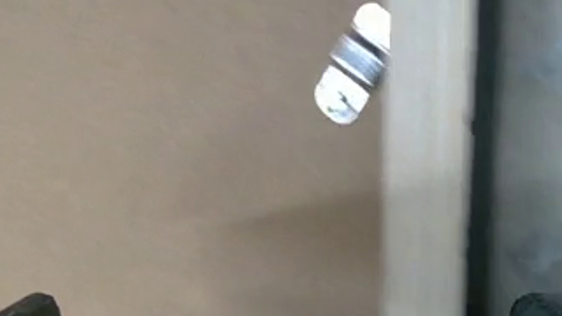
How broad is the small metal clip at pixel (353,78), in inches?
0.5 inches
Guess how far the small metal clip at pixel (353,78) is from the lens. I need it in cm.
15.3 centimeters
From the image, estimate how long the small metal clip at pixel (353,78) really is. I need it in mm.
24 millimeters
